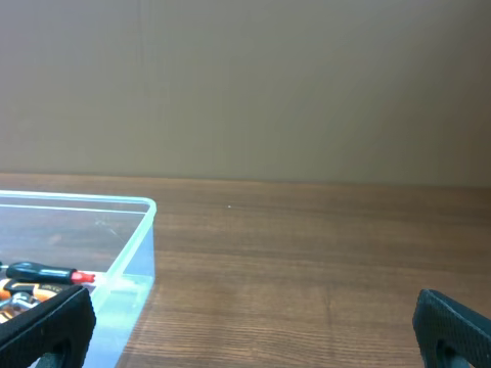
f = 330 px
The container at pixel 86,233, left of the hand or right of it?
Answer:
left
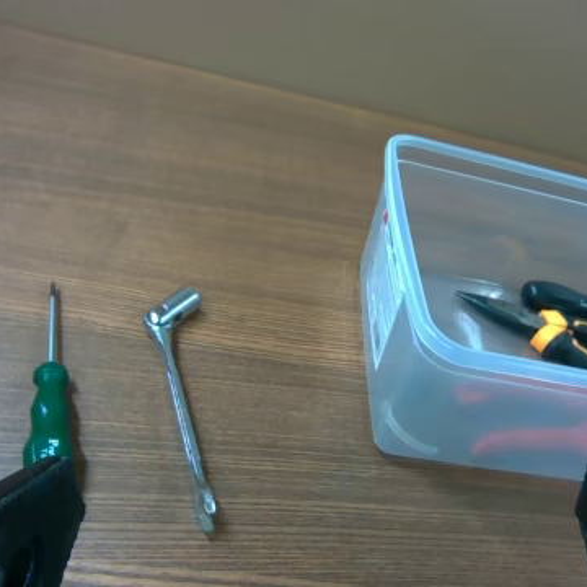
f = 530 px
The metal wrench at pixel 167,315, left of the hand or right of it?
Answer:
left
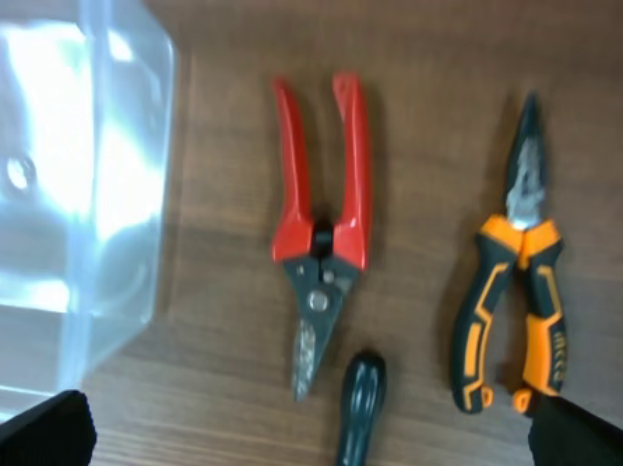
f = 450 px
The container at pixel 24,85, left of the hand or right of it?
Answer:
left
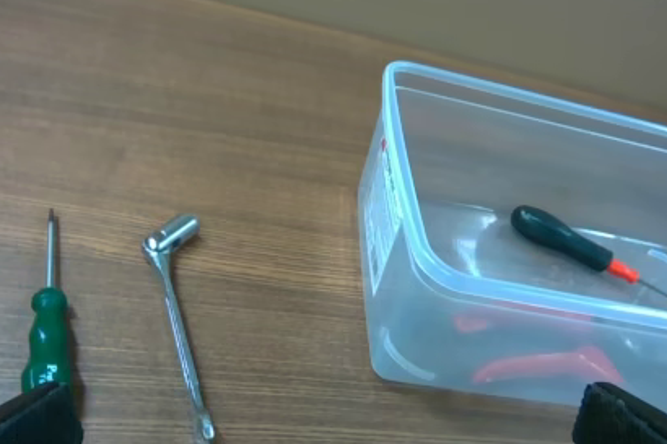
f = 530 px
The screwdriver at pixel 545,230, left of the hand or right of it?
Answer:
right
